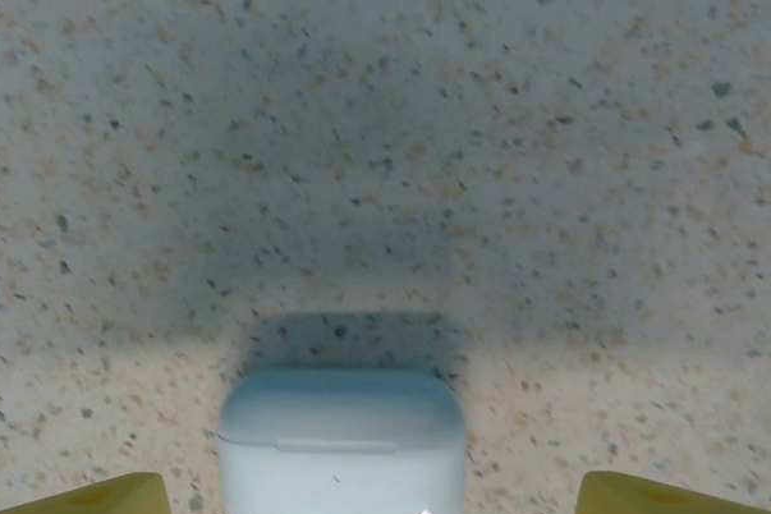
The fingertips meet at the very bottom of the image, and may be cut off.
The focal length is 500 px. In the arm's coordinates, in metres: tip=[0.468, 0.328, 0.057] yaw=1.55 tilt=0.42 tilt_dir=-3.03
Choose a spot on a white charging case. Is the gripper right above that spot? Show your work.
White charging case: pixel (344, 458)
Going straight down, the gripper lands at: (375, 461)
Offset right in the picture ≈ -0.007 m
Offset up in the picture ≈ 0.001 m
Picture right, in the arm's axes = (cos(yaw), sin(yaw)) = (cos(1.55), sin(1.55)) = (0.021, 1.000)
Picture up, in the arm's axes = (-sin(yaw), cos(yaw)) = (-1.000, 0.021)
Move = offset right × picture right + offset up × picture up = -0.007 × (0.021, 1.000) + 0.001 × (-1.000, 0.021) = (-0.001, -0.007) m
New position = tip + move = (0.468, 0.328) + (-0.001, -0.007) = (0.467, 0.321) m
Length of the move = √((-0.001)² + (-0.007)²) = 0.007 m
Lined up (within 0.02 m)? 0.007 < 0.02, so yes
